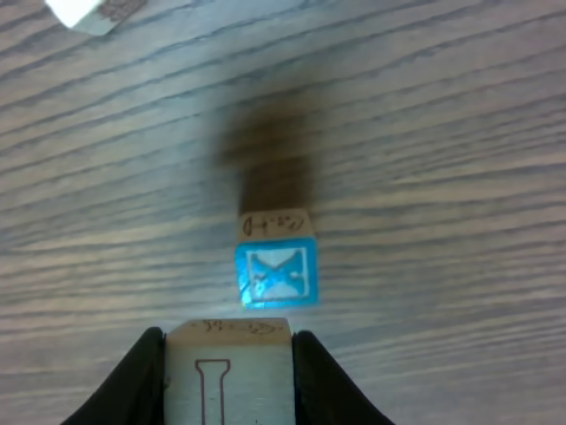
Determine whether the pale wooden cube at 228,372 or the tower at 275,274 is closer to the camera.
The pale wooden cube is closest.
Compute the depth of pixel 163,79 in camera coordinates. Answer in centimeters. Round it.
15 cm.
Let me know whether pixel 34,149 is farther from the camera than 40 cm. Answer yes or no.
No
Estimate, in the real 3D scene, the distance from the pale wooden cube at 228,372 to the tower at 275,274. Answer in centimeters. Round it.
Roughly 6 cm.
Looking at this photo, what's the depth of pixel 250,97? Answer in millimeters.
That's 152 mm.
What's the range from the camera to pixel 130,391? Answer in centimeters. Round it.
Approximately 6 cm.
